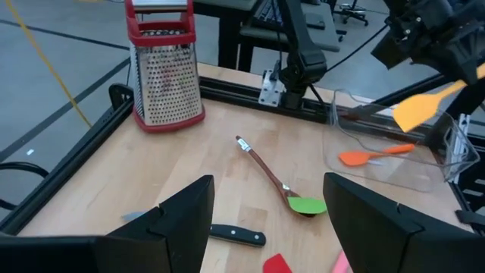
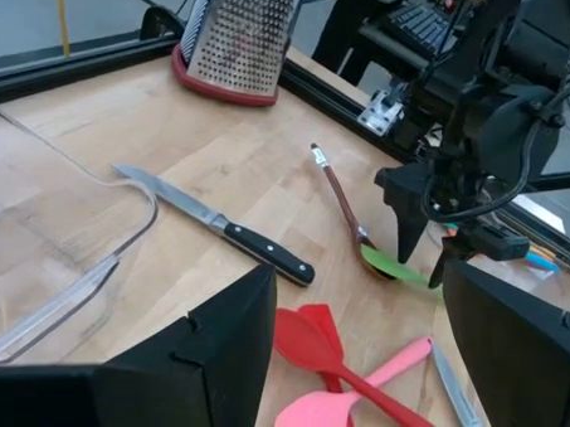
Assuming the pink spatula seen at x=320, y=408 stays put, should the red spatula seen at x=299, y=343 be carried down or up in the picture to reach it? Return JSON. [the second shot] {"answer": "down"}
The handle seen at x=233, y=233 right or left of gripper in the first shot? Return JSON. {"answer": "left"}
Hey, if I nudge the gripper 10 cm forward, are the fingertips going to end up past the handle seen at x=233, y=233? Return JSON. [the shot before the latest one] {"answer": false}
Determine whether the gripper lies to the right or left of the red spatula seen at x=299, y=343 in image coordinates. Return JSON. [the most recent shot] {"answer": "right"}
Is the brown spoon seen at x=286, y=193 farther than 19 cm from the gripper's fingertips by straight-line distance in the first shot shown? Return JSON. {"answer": true}
